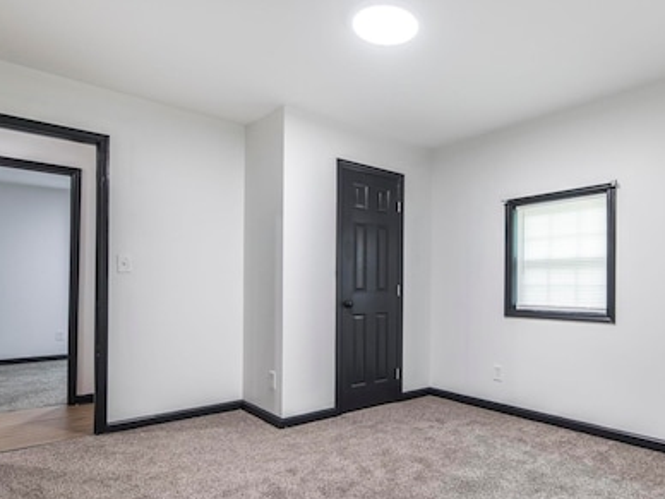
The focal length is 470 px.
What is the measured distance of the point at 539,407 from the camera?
355cm

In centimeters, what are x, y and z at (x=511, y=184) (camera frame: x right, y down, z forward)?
(158, -57, 394)

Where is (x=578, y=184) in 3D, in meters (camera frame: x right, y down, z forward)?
(1.91, -0.51, 3.40)

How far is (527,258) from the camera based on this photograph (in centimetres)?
387

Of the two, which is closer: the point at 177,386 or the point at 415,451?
the point at 415,451

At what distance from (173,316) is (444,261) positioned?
2.47 meters

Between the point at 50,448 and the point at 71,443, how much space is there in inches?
4.7

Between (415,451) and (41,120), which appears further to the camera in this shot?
(41,120)

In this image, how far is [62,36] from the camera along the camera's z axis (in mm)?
3068

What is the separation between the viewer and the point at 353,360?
4.08 meters

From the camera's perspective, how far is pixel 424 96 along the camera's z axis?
3.51 metres

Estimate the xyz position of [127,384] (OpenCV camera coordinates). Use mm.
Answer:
(-1494, 1031, 3773)

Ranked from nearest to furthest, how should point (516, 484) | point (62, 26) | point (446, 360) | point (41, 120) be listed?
point (516, 484) < point (62, 26) < point (41, 120) < point (446, 360)

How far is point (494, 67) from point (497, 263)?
1.71 meters

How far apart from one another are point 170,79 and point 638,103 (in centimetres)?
327

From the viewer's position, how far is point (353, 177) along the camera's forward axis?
13.8 ft

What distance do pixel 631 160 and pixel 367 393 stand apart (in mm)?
2843

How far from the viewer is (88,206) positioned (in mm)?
4796

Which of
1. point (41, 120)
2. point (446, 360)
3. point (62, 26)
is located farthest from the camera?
point (446, 360)

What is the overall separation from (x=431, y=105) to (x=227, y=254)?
6.99 ft

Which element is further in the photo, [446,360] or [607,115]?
[446,360]

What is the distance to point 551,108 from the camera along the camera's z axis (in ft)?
11.7

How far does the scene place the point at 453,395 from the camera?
435 cm
